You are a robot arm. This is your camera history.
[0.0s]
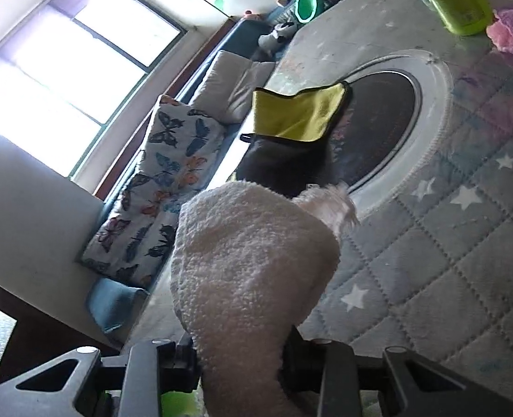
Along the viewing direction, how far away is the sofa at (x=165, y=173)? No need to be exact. 6 feet
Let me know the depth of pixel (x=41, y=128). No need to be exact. 8 feet
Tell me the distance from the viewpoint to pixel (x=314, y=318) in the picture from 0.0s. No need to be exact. 1 foot
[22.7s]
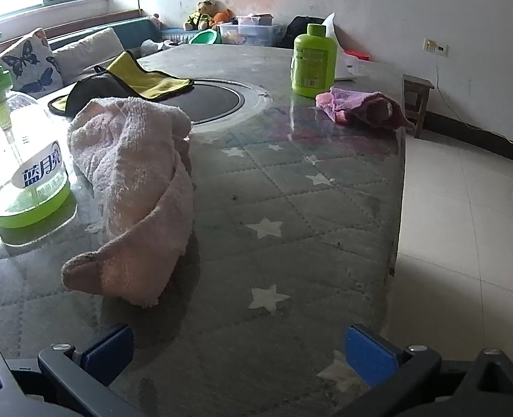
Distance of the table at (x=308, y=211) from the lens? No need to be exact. 1 foot
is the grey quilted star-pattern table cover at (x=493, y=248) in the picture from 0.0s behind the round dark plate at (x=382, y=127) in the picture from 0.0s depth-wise no
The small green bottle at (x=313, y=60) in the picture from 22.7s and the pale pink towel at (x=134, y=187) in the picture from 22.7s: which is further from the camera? the small green bottle
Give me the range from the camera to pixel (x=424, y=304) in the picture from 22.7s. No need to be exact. 3 feet
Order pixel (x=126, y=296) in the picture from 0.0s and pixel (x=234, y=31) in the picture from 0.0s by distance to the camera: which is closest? pixel (x=126, y=296) in the picture from 0.0s
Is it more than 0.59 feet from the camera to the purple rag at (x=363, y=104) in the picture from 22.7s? yes
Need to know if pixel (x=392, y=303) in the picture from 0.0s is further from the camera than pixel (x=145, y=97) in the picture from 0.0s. no
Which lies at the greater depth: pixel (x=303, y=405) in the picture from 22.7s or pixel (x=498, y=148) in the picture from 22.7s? pixel (x=498, y=148) in the picture from 22.7s
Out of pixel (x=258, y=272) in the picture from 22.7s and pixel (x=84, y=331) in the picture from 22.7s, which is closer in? pixel (x=84, y=331) in the picture from 22.7s
